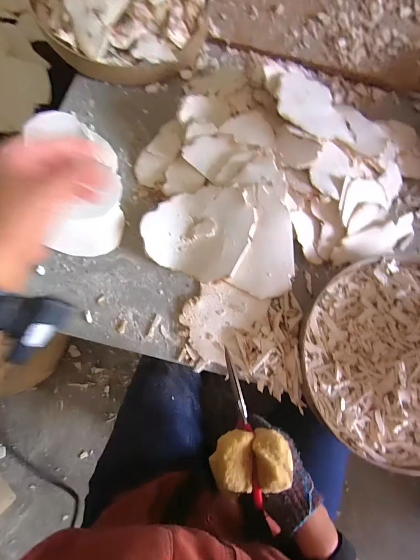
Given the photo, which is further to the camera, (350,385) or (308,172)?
(308,172)

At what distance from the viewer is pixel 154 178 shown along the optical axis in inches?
20.97

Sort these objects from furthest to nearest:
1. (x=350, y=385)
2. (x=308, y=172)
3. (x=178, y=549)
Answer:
1. (x=308, y=172)
2. (x=350, y=385)
3. (x=178, y=549)

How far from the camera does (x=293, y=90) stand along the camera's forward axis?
19.37 inches

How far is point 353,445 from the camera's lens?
0.357m

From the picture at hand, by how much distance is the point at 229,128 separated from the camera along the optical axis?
0.500m

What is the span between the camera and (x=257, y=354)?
412 mm

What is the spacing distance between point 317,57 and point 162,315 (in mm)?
555

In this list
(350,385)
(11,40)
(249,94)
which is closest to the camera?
(350,385)

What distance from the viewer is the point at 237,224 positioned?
0.462m

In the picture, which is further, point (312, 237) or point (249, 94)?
point (249, 94)

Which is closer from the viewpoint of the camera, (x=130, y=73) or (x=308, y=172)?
(x=308, y=172)

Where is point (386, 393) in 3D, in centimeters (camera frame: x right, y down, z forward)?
(24.3, 15.6, 36.8)

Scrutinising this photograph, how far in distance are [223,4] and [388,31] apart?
312mm

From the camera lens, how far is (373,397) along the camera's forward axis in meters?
0.373

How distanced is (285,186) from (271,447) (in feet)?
1.183

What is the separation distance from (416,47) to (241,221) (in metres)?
0.490

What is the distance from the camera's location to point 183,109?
1.698 ft

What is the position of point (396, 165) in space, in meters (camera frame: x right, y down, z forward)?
(0.314, -0.187, 0.504)

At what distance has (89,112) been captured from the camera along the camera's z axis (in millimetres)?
591

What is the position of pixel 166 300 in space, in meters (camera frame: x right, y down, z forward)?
(-0.064, 0.037, 0.472)

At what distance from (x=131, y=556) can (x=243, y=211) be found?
1.360ft

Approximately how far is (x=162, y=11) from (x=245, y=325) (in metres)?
0.524
